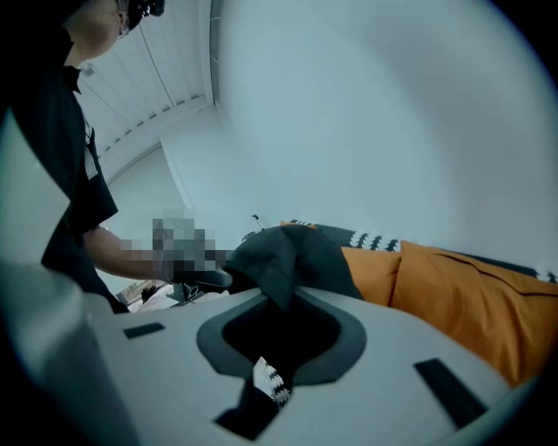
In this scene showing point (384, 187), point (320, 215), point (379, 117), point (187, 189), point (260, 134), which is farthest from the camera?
point (187, 189)

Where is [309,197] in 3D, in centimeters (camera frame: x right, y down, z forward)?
(15.8, -14.3, 79.1)

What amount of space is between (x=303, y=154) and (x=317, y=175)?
0.452 ft

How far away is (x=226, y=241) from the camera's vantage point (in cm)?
179.2

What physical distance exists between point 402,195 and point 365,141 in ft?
0.66

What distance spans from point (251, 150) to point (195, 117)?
1304 mm

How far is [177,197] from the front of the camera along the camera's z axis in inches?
63.27

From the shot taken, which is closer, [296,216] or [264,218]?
[296,216]

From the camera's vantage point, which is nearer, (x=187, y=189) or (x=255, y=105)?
(x=255, y=105)

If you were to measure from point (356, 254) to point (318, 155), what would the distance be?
453 mm

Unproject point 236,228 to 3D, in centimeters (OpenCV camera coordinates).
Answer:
(-67.1, 11.6, 182.6)

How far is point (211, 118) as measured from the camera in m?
1.53

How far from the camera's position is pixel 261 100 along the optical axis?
0.70 meters

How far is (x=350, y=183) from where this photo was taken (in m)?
0.48

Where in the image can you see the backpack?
(289, 258)

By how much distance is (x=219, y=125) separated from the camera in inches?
62.30

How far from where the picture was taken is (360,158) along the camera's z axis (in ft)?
1.28

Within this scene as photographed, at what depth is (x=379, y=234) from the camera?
17.58 inches
